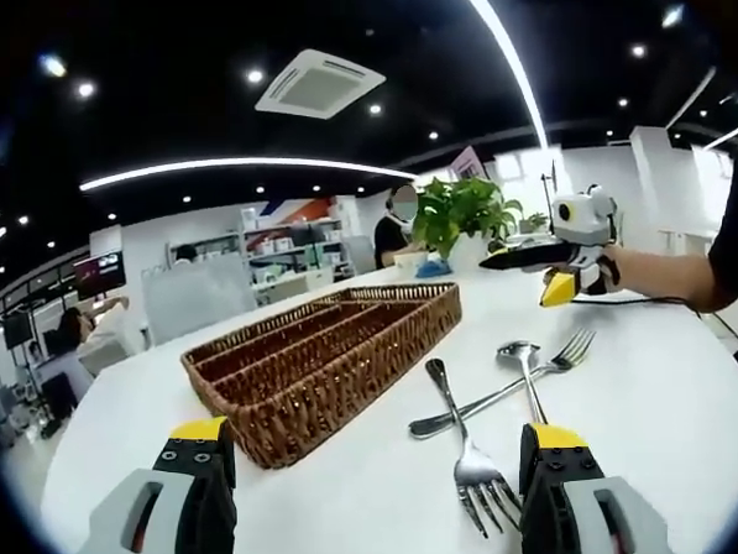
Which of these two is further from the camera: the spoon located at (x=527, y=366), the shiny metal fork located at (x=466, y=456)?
the spoon
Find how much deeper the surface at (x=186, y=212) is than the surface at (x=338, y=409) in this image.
3415 mm
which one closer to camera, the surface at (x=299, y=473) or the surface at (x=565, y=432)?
the surface at (x=565, y=432)
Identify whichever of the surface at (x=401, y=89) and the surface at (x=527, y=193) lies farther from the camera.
the surface at (x=527, y=193)
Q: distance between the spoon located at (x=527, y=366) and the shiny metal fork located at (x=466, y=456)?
109 mm
